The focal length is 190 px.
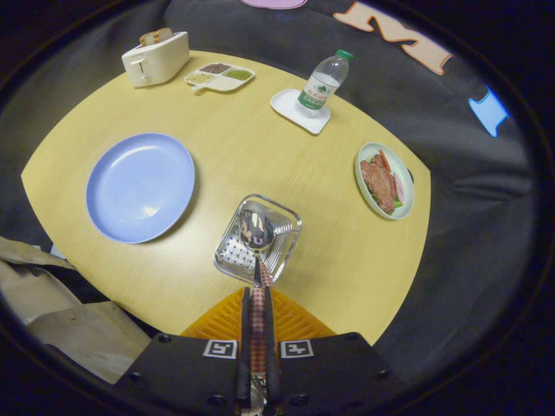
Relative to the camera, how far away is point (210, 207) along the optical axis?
0.967 ft

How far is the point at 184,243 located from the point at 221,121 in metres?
0.280

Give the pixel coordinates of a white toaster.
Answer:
(156,59)

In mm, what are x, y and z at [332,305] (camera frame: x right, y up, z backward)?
(109, -211, -305)

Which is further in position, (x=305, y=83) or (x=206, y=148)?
(x=305, y=83)

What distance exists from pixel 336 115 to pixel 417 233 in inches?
16.73

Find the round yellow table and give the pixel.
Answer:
[245, 149]

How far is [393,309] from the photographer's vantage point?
0.344m

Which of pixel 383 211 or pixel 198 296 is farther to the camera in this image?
pixel 383 211

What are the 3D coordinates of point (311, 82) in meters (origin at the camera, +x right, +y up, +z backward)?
(0.077, 0.288, -0.294)

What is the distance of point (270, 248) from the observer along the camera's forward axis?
0.302m

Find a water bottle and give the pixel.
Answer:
(324,84)

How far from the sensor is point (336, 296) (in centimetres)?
31.2

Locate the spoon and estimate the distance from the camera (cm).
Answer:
(256, 231), 21.0 cm

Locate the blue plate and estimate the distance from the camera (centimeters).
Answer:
(140, 186), 26.1 centimeters

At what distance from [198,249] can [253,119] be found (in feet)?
1.031

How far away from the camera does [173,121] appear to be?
0.311 metres

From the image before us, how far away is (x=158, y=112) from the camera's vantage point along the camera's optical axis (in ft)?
1.003

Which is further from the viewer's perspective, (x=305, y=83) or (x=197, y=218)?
(x=305, y=83)

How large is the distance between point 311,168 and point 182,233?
0.891 feet

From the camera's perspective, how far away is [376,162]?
15.02 inches

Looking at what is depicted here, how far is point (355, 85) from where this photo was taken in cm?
43.5

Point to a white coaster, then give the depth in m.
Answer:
(291, 112), 0.386 m
